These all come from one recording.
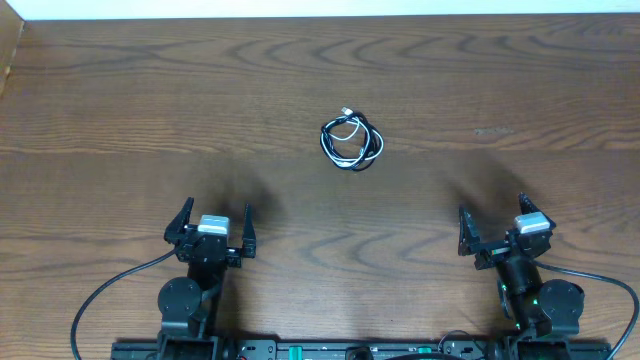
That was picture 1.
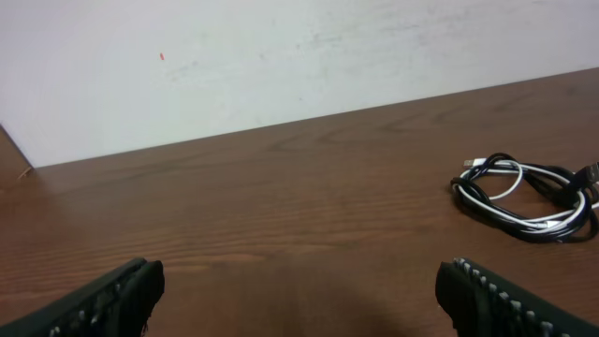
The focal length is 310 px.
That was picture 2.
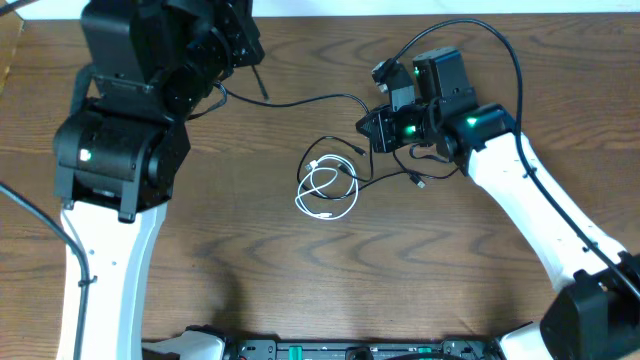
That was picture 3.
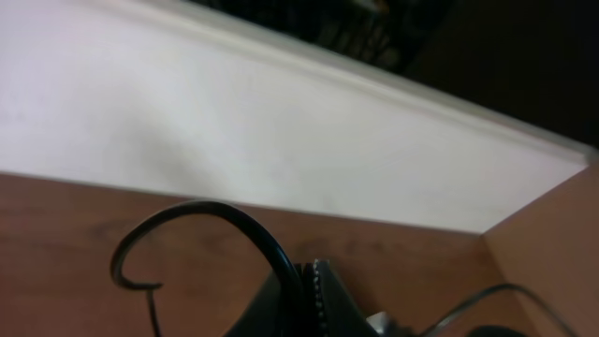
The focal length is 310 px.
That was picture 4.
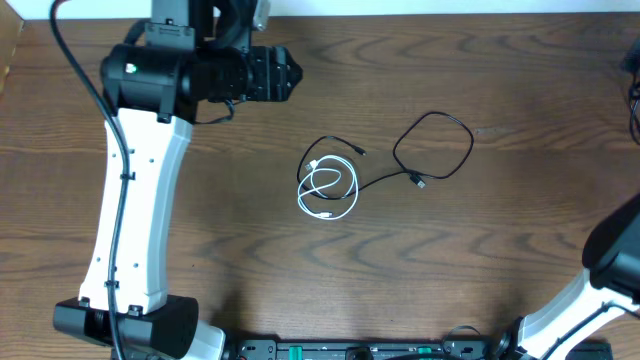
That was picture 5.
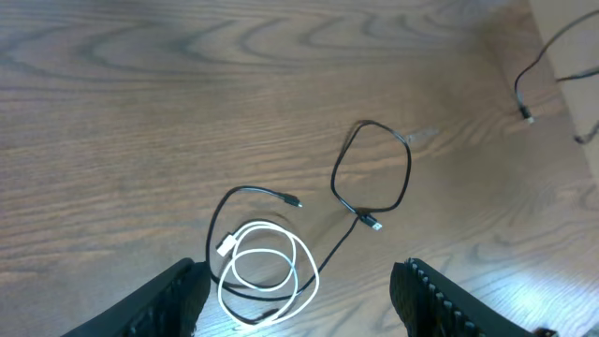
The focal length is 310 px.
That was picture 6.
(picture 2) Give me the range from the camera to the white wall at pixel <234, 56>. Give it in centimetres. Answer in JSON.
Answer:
{"estimate_cm": 54.7}
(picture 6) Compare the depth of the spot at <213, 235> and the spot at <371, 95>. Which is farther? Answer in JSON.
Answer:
{"estimate": "spot at <371, 95>"}
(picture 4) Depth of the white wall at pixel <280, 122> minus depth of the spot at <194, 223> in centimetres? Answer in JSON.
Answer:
{"estimate_cm": -8.5}
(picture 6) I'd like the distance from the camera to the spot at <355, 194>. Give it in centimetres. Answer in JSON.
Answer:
{"estimate_cm": 48.8}
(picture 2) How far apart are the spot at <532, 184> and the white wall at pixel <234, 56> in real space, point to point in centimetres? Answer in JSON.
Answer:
{"estimate_cm": 48.9}
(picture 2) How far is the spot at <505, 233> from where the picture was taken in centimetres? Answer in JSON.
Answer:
{"estimate_cm": 30.0}
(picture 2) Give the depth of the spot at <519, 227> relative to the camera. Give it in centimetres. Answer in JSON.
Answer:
{"estimate_cm": 28.3}
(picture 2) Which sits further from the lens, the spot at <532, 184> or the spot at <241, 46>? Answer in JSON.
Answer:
{"estimate": "spot at <241, 46>"}
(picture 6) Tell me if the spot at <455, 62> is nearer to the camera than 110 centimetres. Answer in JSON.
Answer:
{"estimate": true}
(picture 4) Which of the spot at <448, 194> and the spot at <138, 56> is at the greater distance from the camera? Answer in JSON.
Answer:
{"estimate": "spot at <448, 194>"}
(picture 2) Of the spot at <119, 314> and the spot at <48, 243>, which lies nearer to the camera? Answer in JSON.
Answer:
{"estimate": "spot at <119, 314>"}
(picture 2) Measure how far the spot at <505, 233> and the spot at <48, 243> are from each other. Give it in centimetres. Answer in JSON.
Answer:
{"estimate_cm": 55.8}
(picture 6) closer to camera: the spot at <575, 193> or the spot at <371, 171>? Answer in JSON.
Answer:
{"estimate": "spot at <371, 171>"}
